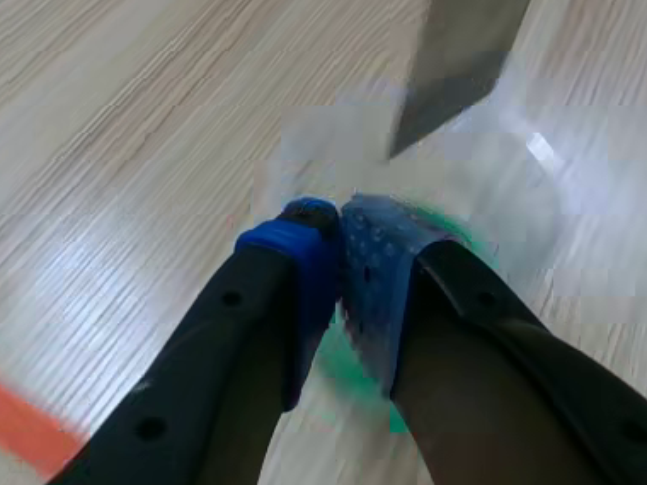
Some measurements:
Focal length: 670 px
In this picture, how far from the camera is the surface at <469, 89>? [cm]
18.1
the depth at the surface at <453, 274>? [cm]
10.1
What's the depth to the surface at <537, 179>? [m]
0.327
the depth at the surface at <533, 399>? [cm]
7.8
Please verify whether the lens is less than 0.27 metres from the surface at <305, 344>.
yes
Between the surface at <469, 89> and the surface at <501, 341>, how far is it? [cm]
11.0
